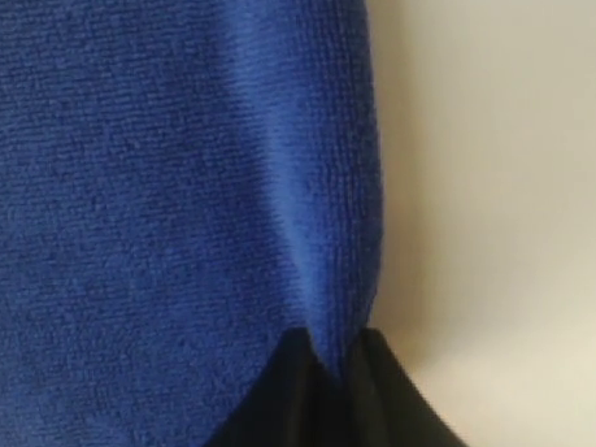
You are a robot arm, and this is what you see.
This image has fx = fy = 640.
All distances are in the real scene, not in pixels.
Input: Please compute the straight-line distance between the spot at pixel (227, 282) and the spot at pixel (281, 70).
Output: 3.9 cm
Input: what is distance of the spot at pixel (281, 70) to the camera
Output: 10.7 cm
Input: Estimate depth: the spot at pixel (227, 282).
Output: 11.7 cm
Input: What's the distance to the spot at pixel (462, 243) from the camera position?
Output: 12.4 cm
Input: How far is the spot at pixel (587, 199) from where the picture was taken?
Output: 12.1 cm
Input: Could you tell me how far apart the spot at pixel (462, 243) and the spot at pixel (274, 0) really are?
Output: 5.8 cm
